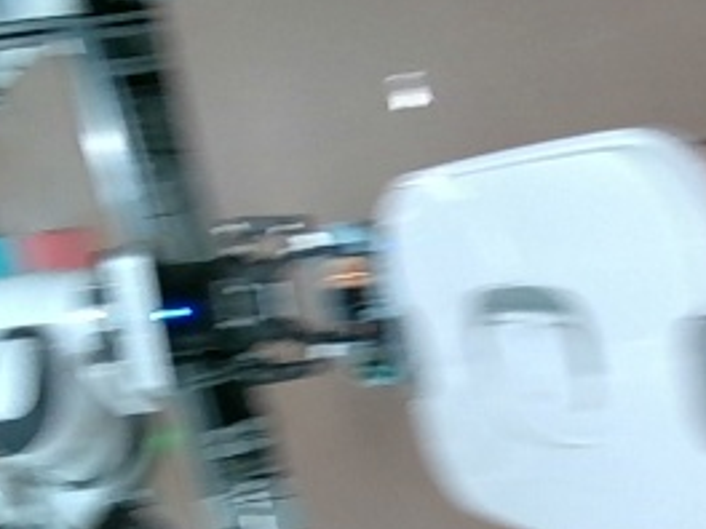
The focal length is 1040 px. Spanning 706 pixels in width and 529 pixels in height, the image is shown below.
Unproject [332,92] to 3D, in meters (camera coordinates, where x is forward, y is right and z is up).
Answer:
(1.151, -0.017, 0.181)

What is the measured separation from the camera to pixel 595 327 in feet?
1.73

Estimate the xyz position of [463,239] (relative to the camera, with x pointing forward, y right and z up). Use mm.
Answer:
(626, 67, 15)

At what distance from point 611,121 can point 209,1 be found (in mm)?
832

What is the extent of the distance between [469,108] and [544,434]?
0.38m

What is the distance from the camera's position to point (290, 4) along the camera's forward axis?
47.24 inches

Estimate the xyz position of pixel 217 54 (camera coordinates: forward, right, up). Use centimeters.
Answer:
(147.3, -17.4, 27.6)

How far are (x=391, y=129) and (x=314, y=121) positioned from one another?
0.640 ft

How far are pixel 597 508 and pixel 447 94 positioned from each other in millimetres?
466

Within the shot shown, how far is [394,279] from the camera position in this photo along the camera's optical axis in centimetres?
72.6

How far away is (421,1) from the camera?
0.94 metres

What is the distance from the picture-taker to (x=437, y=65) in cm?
93.8

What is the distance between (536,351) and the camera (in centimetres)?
58.5

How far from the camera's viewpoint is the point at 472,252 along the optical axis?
0.62 meters

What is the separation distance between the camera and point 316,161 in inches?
49.12

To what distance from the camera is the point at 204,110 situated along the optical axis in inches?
62.46
